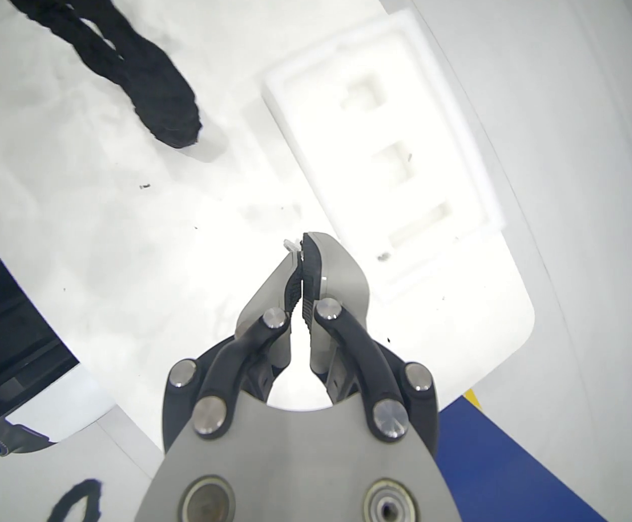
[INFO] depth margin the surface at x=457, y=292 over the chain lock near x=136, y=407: not visible
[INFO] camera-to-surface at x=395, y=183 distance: 30.2 centimeters
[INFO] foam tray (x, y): x=396, y=159
